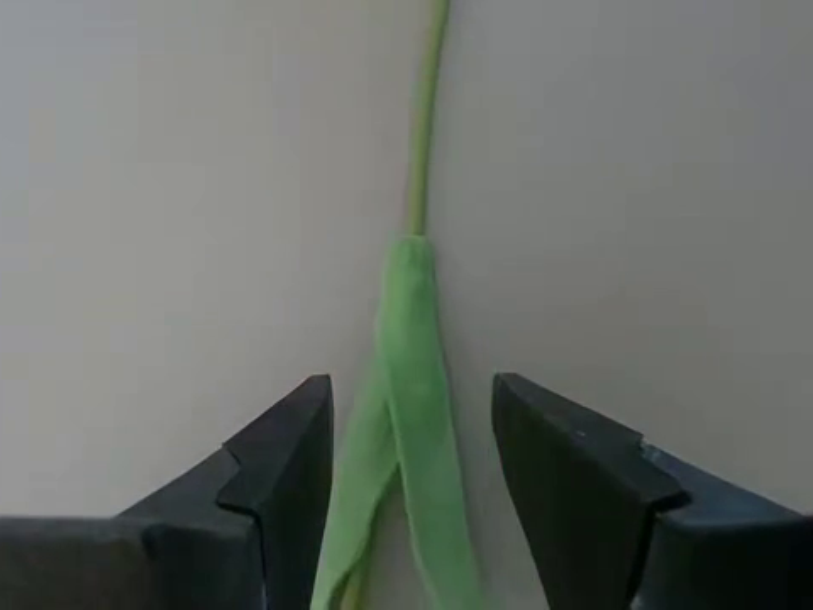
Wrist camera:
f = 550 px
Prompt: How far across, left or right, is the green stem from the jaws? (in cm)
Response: right by 0.9 cm

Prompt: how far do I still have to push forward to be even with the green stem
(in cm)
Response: approx. 6.4 cm

